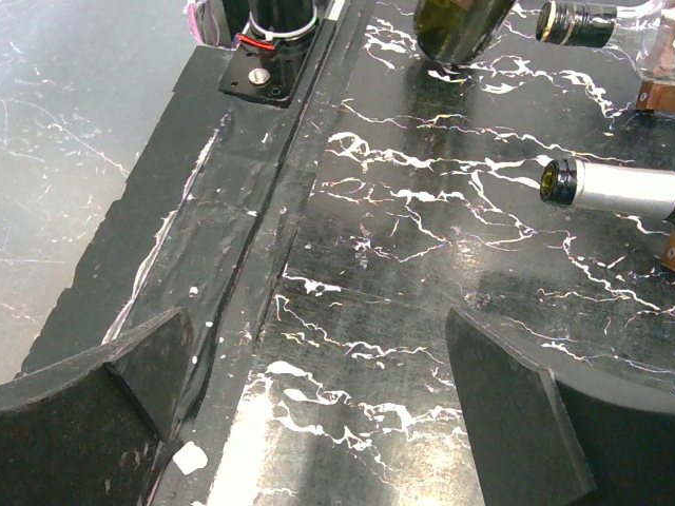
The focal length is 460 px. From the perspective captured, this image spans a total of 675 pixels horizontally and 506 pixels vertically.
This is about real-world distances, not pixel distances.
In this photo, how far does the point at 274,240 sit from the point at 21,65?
33.2 cm

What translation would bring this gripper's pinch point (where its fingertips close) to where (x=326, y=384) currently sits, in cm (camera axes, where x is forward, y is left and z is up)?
(15.8, 0.1, -6.8)

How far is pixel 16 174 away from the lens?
38.6 centimetres

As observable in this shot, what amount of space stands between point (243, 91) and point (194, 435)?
298 mm

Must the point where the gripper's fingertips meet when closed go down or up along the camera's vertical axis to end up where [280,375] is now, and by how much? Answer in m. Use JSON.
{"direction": "down", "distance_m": 0.063}

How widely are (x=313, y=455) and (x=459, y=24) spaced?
34.4 centimetres

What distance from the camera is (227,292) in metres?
0.34

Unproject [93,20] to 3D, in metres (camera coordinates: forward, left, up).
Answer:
(0.475, 0.259, 0.247)

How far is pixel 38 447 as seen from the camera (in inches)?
2.68

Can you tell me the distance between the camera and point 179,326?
0.14 metres

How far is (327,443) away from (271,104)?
0.29 metres

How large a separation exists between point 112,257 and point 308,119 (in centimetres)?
20.5

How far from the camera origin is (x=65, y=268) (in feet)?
1.13

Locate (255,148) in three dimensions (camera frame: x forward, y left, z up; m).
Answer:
(0.401, 0.072, 0.092)

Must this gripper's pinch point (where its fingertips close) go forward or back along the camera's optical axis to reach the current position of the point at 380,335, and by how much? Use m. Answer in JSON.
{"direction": "forward", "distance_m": 0.172}

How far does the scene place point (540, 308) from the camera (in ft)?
1.08

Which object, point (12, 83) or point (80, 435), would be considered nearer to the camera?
point (80, 435)

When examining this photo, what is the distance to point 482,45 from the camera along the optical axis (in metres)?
0.39

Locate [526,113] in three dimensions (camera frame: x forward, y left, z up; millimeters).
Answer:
(410, -168, 124)

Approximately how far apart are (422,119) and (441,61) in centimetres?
5.9

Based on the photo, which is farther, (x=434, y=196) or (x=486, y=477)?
(x=434, y=196)

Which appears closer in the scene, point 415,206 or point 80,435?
point 80,435

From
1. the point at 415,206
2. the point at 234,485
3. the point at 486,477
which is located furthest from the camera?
the point at 415,206

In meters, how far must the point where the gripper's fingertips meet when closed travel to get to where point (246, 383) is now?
0.18

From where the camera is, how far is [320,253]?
0.35 metres

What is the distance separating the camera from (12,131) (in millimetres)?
408

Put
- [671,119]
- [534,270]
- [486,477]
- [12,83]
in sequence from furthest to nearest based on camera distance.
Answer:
[12,83] → [671,119] → [534,270] → [486,477]
